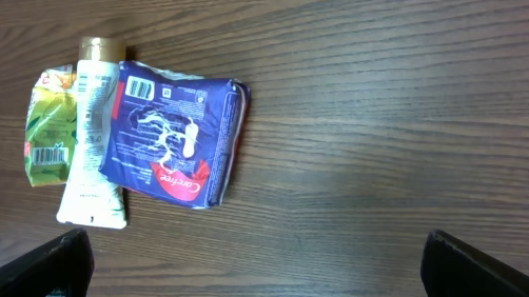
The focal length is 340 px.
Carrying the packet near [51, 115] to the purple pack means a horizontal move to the right in the frame.
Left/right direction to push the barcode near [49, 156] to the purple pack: right.
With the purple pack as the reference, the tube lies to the left in the picture.
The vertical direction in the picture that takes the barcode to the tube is down.
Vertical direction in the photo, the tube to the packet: up.
